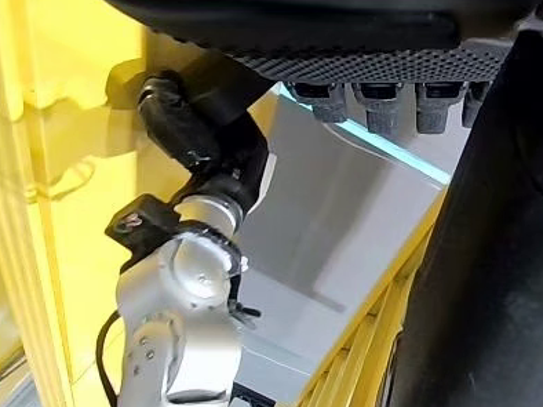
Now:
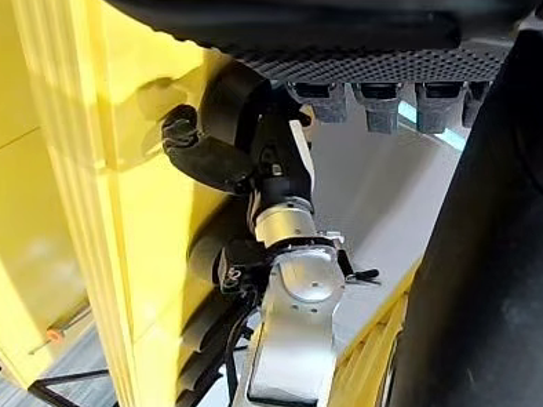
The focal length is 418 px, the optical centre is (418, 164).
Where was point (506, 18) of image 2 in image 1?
on the gripper
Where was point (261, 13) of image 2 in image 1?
on the gripper
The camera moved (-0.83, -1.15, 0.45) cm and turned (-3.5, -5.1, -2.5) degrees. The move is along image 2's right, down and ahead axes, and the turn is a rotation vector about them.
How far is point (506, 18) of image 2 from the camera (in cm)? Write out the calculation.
Match in image 1: it moves with the camera, so can't triangulate
Estimated depth ≈ 5.7 cm
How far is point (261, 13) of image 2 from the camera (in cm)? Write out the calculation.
Match in image 1: it moves with the camera, so can't triangulate
Estimated depth ≈ 5.8 cm
